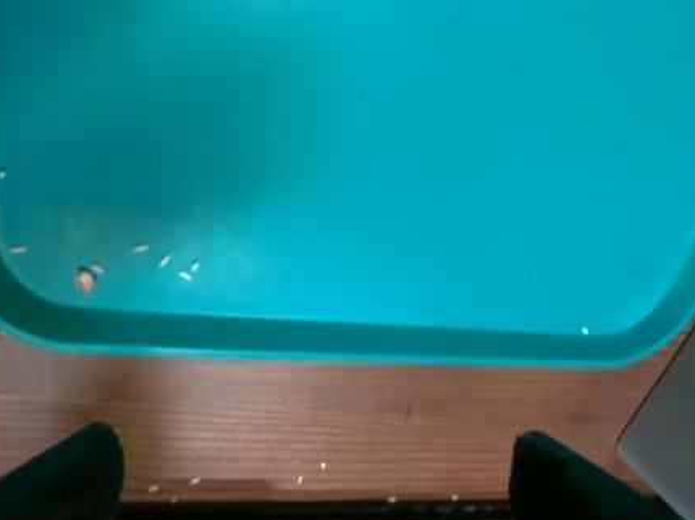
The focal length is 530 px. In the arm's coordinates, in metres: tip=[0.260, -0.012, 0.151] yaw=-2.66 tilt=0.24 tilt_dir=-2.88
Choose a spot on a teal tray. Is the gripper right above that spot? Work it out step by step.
Teal tray: at (458, 160)
Where the gripper would land: (231, 169)
Error right in the image ≈ 0.109 m
Error up in the image ≈ -0.003 m
Image right, in the arm's axes = (cos(yaw), sin(yaw)) = (cos(-2.66), sin(-2.66)) = (-0.886, -0.463)
Image up, in the arm's axes = (-sin(yaw), cos(yaw)) = (0.463, -0.886)
Move = error right · image right + error up · image up = 0.109 · (-0.886, -0.463) + (-0.003) · (0.463, -0.886) = (-0.098, -0.048) m
New position = tip + move = (0.260, -0.012) + (-0.098, -0.048) = (0.162, -0.060) m
Length of the move = √((-0.098)² + (-0.048)²) = 0.109 m
Lined up (within 0.02 m)? 0.109 ≥ 0.02, so no
